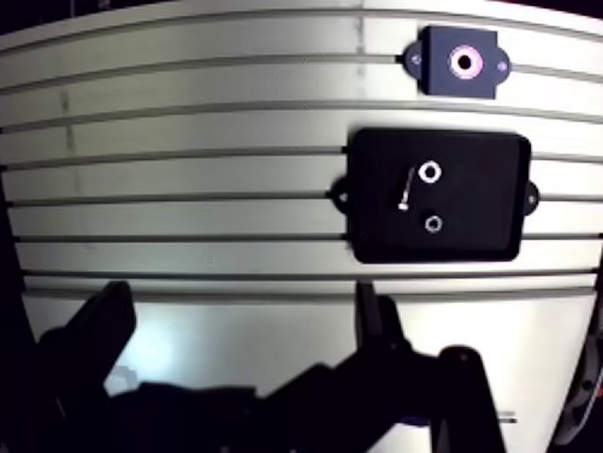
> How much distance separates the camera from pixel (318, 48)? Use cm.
45.9 cm
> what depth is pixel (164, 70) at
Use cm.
47.6 cm
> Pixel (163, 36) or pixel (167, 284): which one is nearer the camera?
Pixel (163, 36)
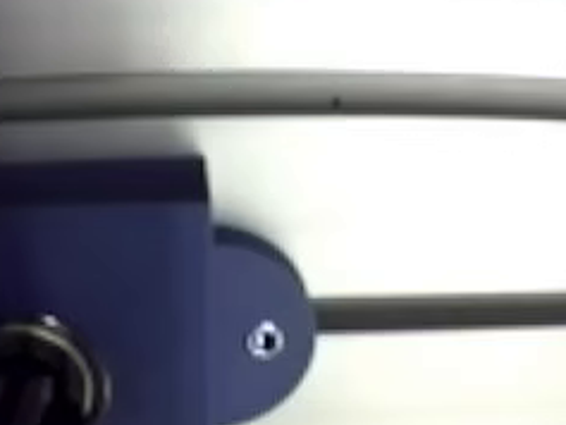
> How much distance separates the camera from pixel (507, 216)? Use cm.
19.7 cm
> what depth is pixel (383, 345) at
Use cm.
20.6 cm
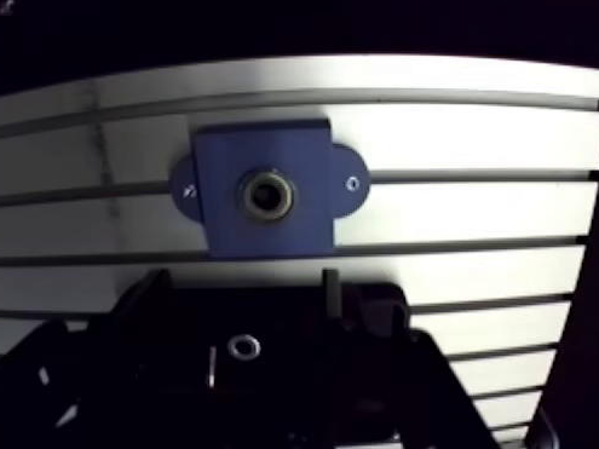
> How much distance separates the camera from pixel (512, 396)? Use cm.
35.9 cm
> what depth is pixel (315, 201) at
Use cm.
25.9 cm
